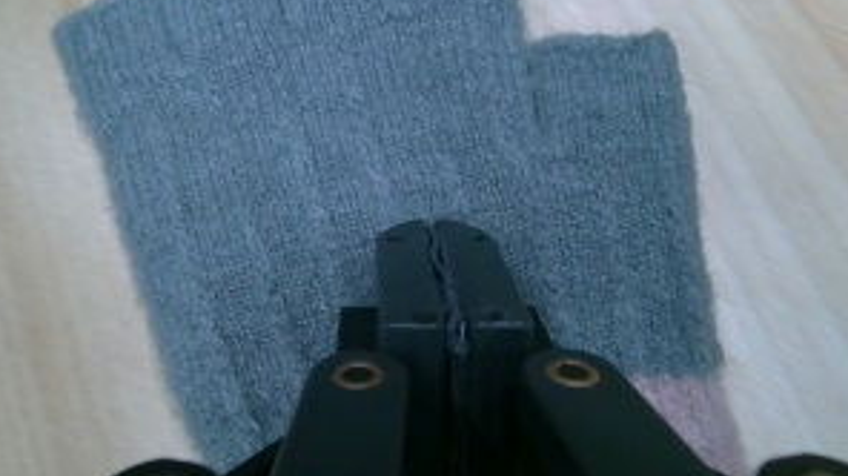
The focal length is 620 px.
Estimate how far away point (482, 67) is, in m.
0.100
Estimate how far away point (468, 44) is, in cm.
10.4
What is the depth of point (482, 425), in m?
0.078
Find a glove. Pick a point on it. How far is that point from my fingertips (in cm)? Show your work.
Where the fingertips would meet: pixel (425, 277), depth ≈ 11.2 cm
Glove: pixel (345, 144), depth ≈ 10.0 cm
Ahead = object depth - fingertip depth = 10.0 - 11.2 = -1.2 cm
Right of the fingertips ≈ -1.4 cm
Down from the fingertips ≈ -2.2 cm
Total distance = sqrt(ahead^2 + right^2 + down^2) = sqrt((-1.2)^2 + (-1.4)^2 + (-2.2)^2) = 2.9 cm
